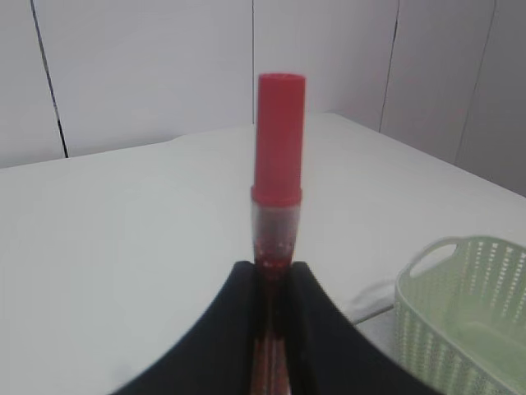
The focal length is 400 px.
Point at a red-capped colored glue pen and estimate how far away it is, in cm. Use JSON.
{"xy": [276, 189], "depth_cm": 10.2}
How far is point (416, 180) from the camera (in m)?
0.682
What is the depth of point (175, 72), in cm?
80.9
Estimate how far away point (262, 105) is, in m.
0.097
